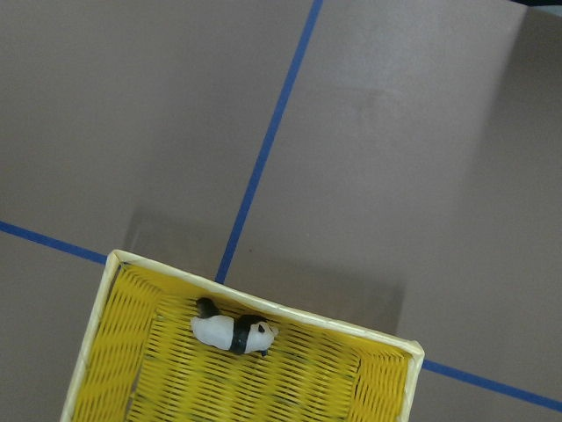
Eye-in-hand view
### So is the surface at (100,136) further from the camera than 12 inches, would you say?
Yes.

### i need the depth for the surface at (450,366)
Around 16.6 inches.

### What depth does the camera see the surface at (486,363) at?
Around 16.6 inches.

